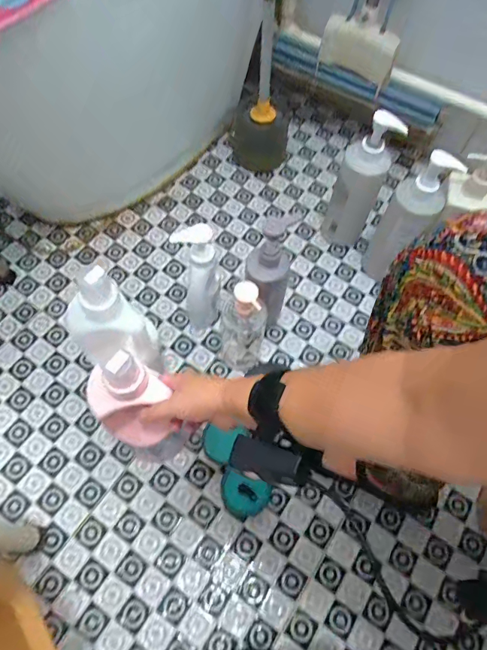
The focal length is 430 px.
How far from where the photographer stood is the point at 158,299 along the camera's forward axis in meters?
0.773

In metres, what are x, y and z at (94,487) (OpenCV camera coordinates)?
(-0.219, 0.239, 0.628)

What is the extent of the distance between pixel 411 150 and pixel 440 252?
29.61 inches

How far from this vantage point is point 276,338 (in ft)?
2.456

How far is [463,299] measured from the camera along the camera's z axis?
0.313m

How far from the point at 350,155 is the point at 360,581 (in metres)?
0.626

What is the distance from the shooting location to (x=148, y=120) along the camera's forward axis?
0.892 meters

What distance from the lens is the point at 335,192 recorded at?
822mm

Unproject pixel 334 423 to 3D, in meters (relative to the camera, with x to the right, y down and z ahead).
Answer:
(0.071, 0.077, 0.334)

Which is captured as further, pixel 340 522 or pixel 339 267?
pixel 339 267

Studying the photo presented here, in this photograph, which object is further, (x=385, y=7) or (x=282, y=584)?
(x=385, y=7)

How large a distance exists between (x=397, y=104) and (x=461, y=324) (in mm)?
699

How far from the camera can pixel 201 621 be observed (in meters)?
0.559

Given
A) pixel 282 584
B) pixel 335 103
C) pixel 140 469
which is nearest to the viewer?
pixel 282 584

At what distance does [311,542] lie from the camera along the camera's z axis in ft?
1.999

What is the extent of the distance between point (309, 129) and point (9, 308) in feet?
2.452

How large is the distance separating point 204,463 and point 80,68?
2.538 ft

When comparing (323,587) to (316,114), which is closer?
(323,587)

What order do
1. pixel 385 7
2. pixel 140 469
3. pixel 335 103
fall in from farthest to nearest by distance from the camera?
pixel 335 103 > pixel 385 7 > pixel 140 469

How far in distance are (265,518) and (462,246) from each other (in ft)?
1.561

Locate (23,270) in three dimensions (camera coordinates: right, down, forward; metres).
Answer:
(-0.407, -0.101, 0.793)

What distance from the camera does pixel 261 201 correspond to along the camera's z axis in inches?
35.11

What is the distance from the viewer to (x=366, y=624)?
1.860ft
